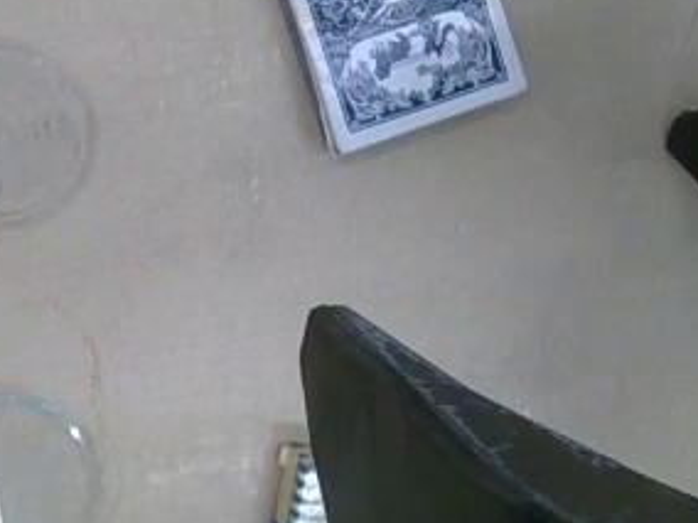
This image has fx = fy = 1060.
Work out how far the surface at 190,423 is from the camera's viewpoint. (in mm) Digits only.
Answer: 370
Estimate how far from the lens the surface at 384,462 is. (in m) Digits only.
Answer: 0.115
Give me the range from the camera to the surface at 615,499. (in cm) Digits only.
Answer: 8.9
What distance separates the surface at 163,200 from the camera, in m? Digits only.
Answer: 0.353
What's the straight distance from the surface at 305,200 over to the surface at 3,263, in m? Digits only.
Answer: 0.105
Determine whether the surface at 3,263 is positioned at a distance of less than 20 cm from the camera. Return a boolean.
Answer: false
